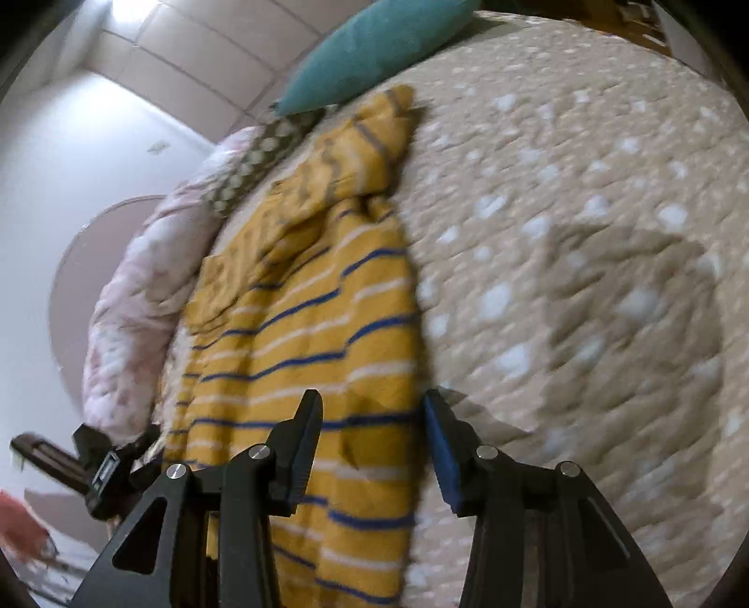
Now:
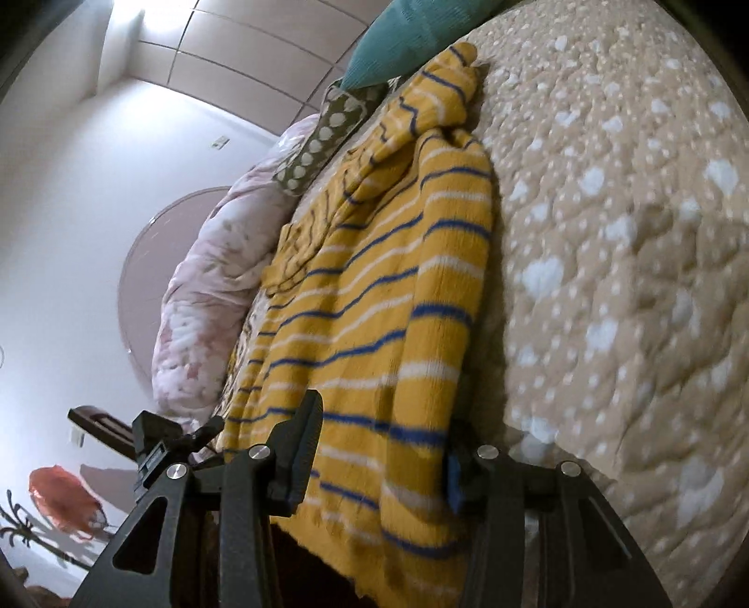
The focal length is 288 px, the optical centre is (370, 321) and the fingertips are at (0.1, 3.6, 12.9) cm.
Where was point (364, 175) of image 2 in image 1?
[279, 237]
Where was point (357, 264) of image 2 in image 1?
[270, 332]
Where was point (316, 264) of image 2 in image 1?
[232, 322]
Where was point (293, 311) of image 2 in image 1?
[213, 368]
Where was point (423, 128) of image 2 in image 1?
[340, 197]
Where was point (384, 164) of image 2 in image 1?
[299, 227]
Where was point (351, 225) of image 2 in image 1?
[266, 284]
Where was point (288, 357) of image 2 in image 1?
[211, 416]
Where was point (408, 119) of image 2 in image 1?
[327, 180]
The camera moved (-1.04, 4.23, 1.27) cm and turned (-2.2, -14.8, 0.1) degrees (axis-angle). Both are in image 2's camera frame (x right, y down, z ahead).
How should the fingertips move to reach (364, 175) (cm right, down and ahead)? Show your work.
In image 1: (279, 237)
Lens distortion: too large to triangulate
Depth by eye ≈ 21.4 cm
Right of the camera ≈ -0.5 cm
Down from the camera ≈ -12.0 cm
Offset = (right, down, depth) - fingertips = (-0.5, -12.0, 21.4) - (0.1, 3.6, 12.9) = (-0.6, -15.6, 8.5) cm
Would closing now pinch that exact spot? no
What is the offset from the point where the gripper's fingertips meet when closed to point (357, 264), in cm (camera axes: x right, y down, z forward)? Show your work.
In image 1: (270, 332)
Lens distortion: small
Corrected for the turn = (270, 332) rotated by (2.2, 14.8, -0.1) degrees = (348, 321)
Shift in y = 321 - 264 = 57 px
Pixels from centre = 321 - 321 = 0 px
Depth = (focal length * move down - pixels from centre * move ahead) / shift = (288 * 4.23 - 0 * 1.27) / 57 = (1218.24 - 0) / 57 = 1218.24 / 57 = 21.4 cm
Right of the camera = (x - centre x) * depth / focal length = (357 - 370) * 21.4 / 288 = -1.0 cm
Down from the camera = (y - centre y) * depth / focal length = (264 - 321) * 21.4 / 288 = -4.2 cm
Offset = (right, down, depth) - fingertips = (-1.0, -4.2, 21.4) - (0.1, 3.6, 12.9) = (-1.1, -7.8, 8.5) cm
Would closing now pinch that exact spot? no
